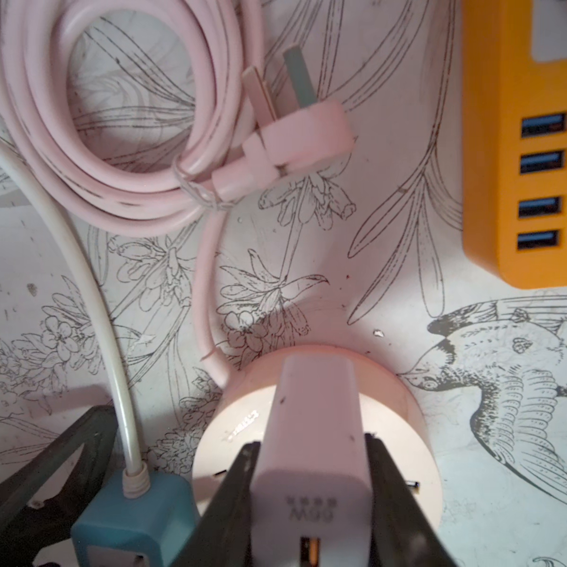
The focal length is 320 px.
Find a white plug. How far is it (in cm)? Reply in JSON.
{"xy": [313, 477], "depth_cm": 6.9}
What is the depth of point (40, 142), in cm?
12.9
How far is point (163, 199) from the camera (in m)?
0.13
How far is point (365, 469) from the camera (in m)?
0.07
